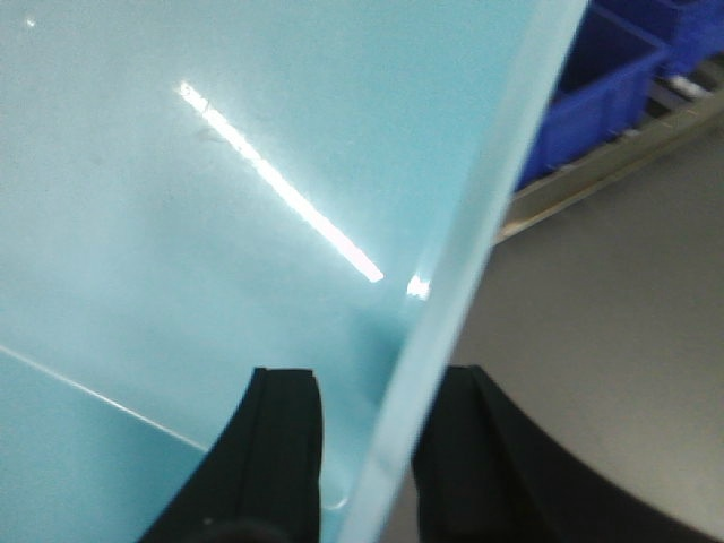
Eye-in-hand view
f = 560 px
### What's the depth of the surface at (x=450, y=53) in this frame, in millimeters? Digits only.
196

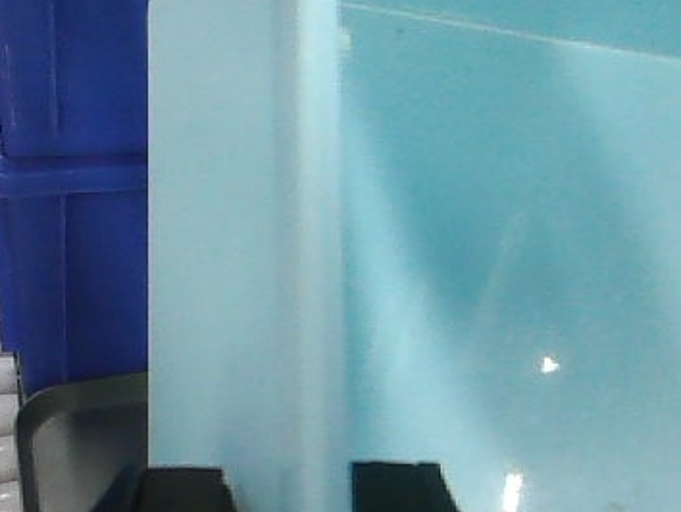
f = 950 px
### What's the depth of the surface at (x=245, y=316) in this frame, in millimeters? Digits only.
131

